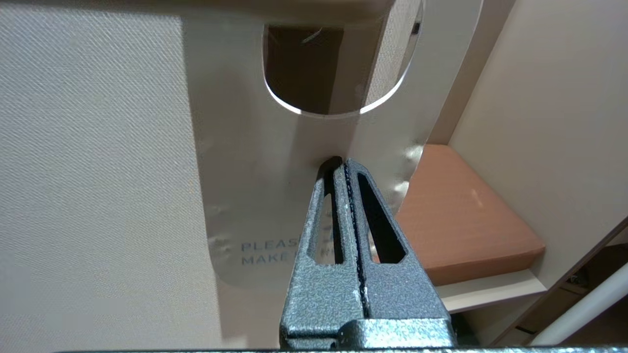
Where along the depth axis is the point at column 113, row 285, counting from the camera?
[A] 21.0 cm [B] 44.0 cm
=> [A]
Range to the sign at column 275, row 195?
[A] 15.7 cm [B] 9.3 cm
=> [A]
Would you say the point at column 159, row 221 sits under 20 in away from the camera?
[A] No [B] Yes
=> [B]
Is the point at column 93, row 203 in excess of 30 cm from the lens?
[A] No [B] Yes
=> [A]
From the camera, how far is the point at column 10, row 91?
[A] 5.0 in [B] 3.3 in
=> [A]
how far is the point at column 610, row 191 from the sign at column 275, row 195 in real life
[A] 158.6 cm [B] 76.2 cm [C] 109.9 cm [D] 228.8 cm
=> [B]
